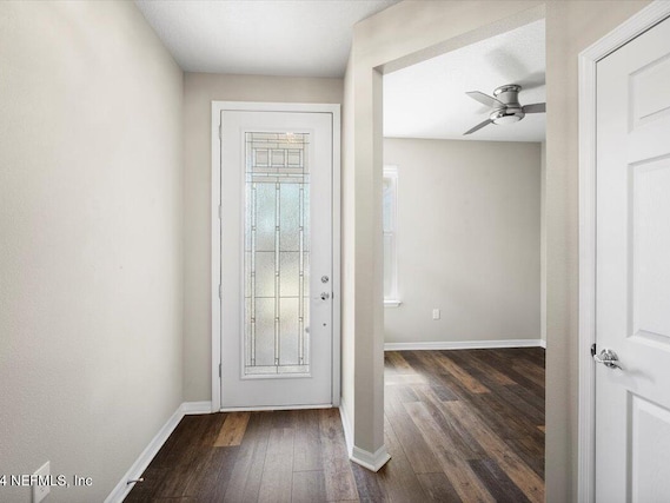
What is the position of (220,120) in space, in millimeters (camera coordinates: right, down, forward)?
(-893, -1025, 2641)

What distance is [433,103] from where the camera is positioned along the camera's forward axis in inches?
126

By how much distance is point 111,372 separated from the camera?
5.43 feet

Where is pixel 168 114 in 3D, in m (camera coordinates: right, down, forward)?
(-1.15, -0.95, 2.35)

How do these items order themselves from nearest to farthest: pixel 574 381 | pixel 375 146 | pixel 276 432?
1. pixel 574 381
2. pixel 375 146
3. pixel 276 432

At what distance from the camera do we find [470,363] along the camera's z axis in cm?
379

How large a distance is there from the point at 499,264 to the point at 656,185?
3.52 m

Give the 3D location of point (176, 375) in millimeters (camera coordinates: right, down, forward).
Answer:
(-1167, 910, 2482)

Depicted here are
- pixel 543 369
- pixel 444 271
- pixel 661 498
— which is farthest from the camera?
pixel 444 271

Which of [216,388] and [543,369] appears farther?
[543,369]

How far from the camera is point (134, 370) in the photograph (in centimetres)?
188

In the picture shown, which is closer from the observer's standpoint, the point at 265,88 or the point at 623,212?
the point at 623,212

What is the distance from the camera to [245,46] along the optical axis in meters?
2.28

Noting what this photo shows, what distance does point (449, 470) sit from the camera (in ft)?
6.34

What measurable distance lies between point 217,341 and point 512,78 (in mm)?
3159

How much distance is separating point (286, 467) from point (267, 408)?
0.77 m

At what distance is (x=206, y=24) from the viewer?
80.5 inches

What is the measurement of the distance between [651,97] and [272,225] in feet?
7.32

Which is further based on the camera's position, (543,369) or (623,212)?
(543,369)

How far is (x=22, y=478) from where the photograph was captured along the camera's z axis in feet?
3.77

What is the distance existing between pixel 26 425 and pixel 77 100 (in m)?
1.26

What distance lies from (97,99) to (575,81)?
80.6 inches

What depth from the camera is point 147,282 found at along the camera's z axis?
2.03 meters
